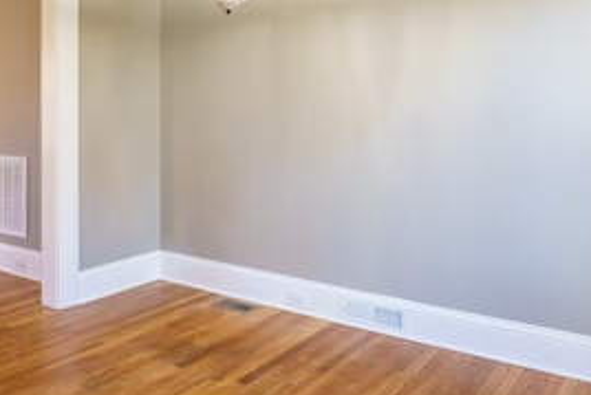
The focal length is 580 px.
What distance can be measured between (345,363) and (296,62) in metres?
1.70

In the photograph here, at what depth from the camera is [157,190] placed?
4.22m

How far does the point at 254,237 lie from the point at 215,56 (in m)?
1.22

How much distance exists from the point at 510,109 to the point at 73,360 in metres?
2.45

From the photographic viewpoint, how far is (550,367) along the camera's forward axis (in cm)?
286

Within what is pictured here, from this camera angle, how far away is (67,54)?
11.4 ft

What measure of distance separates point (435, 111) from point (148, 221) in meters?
2.22

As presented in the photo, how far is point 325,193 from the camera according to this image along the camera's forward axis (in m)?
3.47

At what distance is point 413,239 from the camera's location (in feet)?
10.5

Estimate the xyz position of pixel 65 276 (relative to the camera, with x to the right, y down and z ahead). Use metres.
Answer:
(-1.41, 0.46, 3.66)

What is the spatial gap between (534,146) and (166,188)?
8.30 feet

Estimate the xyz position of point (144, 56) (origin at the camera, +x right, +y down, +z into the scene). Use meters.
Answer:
(-1.06, -1.01, 3.97)

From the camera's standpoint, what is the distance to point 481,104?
2.86 meters

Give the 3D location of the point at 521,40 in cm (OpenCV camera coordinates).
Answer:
(109, -77, 270)

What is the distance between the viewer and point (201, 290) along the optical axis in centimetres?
405

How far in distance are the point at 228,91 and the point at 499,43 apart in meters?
1.76

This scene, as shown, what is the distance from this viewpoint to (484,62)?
2817 millimetres

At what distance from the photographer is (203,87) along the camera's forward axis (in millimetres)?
3884

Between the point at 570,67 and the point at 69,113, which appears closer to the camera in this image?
the point at 570,67

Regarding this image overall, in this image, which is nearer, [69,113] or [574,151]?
[574,151]

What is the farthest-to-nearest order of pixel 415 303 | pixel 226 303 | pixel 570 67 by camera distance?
pixel 226 303 → pixel 415 303 → pixel 570 67

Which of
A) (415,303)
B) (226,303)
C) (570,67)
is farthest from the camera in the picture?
(226,303)

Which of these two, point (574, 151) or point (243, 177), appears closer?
point (574, 151)
